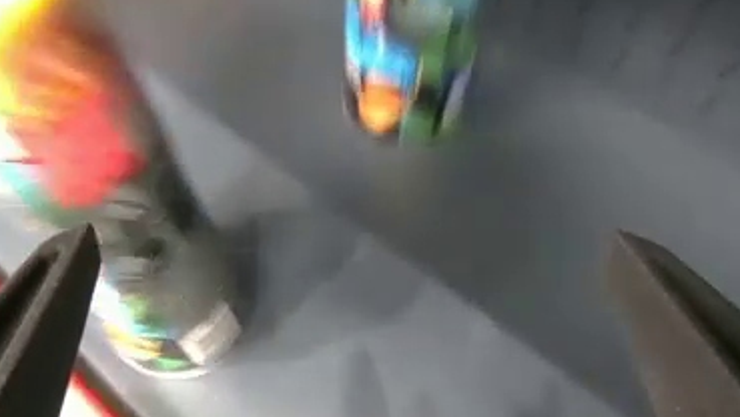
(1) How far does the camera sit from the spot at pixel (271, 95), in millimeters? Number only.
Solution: 402
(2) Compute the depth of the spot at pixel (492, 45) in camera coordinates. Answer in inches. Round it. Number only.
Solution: 16
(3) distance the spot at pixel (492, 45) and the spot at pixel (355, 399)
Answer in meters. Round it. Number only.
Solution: 0.23
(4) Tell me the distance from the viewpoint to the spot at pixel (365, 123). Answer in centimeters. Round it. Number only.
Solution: 38
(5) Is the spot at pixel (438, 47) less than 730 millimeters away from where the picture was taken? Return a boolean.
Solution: true
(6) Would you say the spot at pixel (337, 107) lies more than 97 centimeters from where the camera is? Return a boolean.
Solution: false
